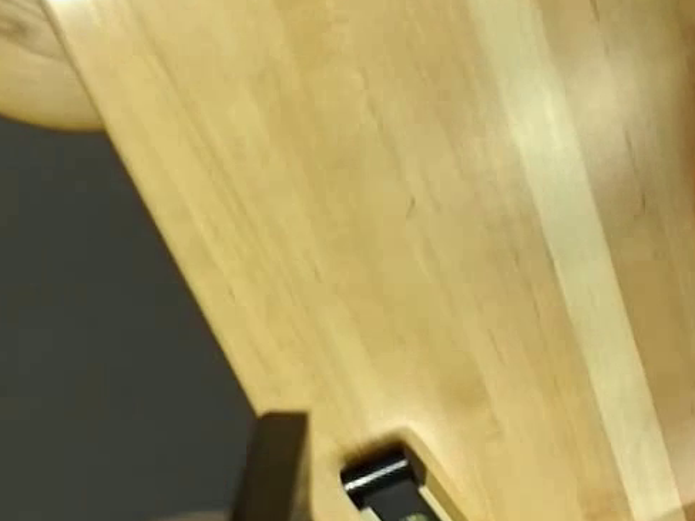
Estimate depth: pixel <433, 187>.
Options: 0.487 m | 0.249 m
0.487 m

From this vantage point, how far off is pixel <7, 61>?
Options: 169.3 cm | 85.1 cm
85.1 cm

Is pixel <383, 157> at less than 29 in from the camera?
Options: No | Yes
Yes

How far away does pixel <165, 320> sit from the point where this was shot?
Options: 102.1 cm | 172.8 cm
172.8 cm

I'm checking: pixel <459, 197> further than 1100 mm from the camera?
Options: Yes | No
No

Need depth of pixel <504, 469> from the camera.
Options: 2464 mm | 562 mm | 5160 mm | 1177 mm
562 mm

